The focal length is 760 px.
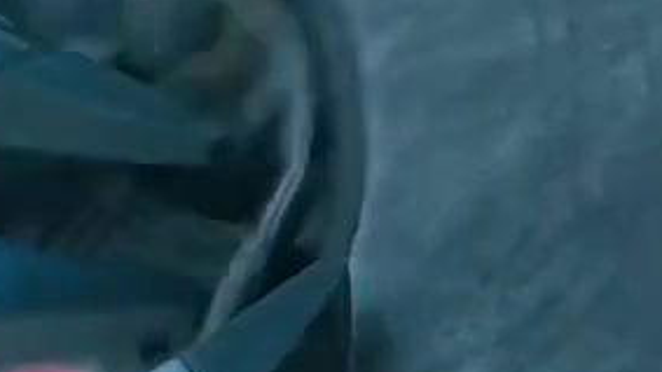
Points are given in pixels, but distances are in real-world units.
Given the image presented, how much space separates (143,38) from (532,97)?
7.9cm

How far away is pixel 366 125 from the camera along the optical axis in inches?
4.83

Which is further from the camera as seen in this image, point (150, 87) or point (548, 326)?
point (150, 87)

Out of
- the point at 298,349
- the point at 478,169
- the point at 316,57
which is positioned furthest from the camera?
the point at 316,57

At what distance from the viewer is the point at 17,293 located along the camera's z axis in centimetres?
14.4

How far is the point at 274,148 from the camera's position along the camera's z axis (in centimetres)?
13.9

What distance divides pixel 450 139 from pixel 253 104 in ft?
0.144

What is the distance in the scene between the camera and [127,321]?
13.9cm

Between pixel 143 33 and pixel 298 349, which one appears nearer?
pixel 298 349

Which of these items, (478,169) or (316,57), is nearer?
(478,169)

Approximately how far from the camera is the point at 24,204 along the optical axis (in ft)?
0.540

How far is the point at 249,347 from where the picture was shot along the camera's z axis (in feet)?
0.258

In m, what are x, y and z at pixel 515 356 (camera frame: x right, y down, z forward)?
(0.025, 0.023, 0.098)

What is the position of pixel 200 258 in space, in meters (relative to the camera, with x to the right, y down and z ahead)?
(-0.024, 0.014, 0.150)

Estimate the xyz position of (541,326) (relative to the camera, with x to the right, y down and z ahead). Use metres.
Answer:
(0.028, 0.018, 0.097)

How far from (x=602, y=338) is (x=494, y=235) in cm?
2.1

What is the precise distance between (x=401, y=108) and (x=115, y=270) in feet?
0.221

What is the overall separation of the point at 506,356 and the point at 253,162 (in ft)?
0.207

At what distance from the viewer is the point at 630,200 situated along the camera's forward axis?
0.090m

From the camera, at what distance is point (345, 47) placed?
0.125 m

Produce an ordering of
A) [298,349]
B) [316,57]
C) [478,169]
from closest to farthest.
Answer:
[298,349]
[478,169]
[316,57]

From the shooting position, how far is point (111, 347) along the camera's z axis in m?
0.139
